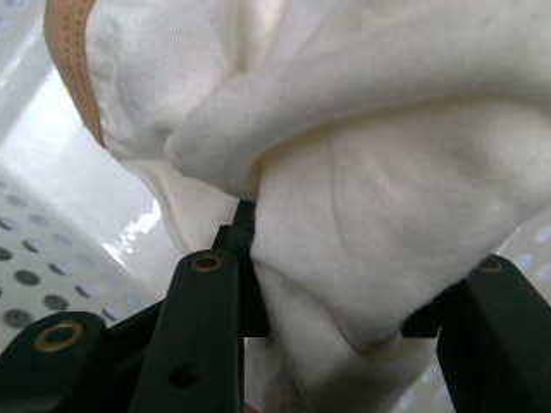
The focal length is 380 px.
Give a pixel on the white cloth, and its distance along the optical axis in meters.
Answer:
(417, 172), 0.060 meters

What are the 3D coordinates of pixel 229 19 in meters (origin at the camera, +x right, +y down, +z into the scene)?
(-0.010, -0.042, 0.084)

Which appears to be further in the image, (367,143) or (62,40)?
(62,40)

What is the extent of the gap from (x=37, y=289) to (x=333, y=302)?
0.12 metres

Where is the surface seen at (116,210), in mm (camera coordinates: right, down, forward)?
(-75, 2, 182)

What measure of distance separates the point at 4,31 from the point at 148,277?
0.428ft

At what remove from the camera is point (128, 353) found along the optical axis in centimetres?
6.9

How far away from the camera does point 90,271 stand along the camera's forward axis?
16.8cm

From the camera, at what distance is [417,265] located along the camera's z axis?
64mm

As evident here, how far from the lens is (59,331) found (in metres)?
0.06

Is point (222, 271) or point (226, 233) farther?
point (226, 233)

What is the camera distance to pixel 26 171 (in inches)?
7.48

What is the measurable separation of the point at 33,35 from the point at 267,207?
17.7 cm

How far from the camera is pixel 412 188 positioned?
60 mm

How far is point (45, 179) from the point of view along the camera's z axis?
0.618ft

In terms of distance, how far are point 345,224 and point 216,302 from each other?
2.7 centimetres

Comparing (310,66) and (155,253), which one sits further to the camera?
(155,253)

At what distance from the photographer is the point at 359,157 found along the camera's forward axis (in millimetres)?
65
